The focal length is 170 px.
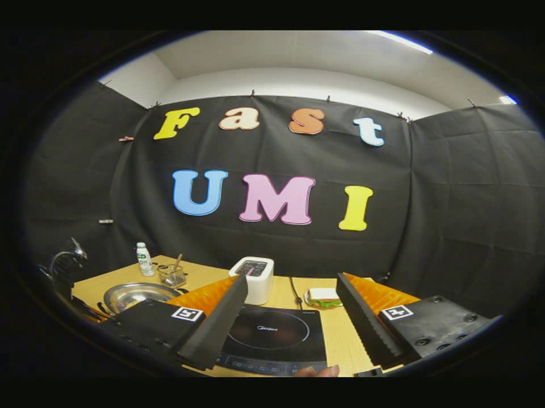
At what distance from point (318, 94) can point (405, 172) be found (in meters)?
0.795

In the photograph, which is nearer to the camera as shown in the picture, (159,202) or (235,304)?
(235,304)

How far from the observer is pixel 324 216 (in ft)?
2.717

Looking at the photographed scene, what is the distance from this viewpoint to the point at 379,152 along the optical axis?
0.797 meters

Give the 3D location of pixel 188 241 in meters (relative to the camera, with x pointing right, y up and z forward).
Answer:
(-0.518, -0.245, 0.929)

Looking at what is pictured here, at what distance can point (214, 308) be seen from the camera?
8.0cm

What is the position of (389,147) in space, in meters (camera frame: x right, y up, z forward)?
(0.680, 0.408, 0.786)

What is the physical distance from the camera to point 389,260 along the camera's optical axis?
0.772m

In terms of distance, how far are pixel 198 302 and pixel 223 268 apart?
2.993 feet

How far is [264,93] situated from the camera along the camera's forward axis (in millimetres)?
927

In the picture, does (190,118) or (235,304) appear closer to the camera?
(235,304)

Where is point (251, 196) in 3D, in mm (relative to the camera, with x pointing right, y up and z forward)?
(-106, 45, 875)

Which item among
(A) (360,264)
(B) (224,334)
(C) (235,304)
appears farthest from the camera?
(A) (360,264)

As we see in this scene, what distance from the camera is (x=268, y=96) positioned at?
88.9 cm

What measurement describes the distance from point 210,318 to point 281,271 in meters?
0.853

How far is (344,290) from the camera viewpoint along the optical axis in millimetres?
106

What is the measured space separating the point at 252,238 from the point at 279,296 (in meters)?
0.388

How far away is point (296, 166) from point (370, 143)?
1.535 feet

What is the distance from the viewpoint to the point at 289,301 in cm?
51.4

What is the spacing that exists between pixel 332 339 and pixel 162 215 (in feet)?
3.619

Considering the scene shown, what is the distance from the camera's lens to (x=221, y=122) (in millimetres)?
926

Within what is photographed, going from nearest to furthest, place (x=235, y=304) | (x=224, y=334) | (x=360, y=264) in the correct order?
1. (x=224, y=334)
2. (x=235, y=304)
3. (x=360, y=264)

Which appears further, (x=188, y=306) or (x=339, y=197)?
(x=339, y=197)
